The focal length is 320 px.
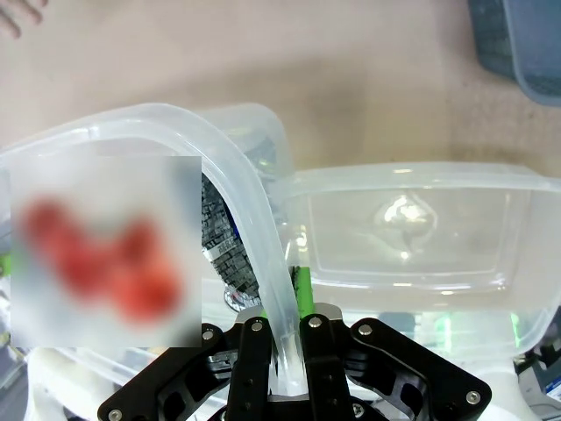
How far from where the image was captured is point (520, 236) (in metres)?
0.301

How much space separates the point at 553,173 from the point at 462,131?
0.413 ft

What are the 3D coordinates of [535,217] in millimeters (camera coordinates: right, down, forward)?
(294, 1, 285)

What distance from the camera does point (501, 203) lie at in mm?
293

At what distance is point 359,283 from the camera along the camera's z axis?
401 millimetres

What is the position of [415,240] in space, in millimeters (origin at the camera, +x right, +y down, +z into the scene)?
(157, 27, 349)

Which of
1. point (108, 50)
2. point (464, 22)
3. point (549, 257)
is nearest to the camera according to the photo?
point (464, 22)

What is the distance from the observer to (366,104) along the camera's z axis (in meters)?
0.298

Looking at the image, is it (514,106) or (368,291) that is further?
(368,291)

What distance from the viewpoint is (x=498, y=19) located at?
19.2cm

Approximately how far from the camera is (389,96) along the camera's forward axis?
28.6 centimetres

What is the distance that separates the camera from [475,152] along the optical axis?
0.281 m

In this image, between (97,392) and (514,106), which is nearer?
(514,106)

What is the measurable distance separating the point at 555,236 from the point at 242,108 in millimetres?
407

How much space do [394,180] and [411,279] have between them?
13.5cm

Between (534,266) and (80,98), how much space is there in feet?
2.249

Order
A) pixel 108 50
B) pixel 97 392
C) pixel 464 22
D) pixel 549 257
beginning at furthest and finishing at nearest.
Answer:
pixel 97 392 → pixel 108 50 → pixel 549 257 → pixel 464 22

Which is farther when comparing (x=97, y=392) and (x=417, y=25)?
(x=97, y=392)

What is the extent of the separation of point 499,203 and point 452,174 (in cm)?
6.8

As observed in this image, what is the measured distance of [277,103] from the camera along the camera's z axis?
325mm

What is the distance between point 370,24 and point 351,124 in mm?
106

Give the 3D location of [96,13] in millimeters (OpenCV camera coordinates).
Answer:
(-257, -285, 325)

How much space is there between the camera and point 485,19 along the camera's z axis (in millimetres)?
203
